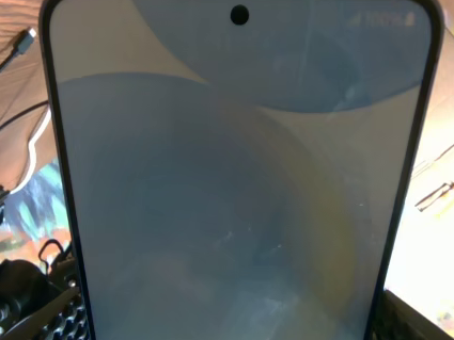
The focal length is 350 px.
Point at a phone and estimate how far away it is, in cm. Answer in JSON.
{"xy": [237, 99], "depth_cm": 7.1}
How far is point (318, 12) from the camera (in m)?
0.064
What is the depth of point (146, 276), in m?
0.089
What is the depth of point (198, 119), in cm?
7.3
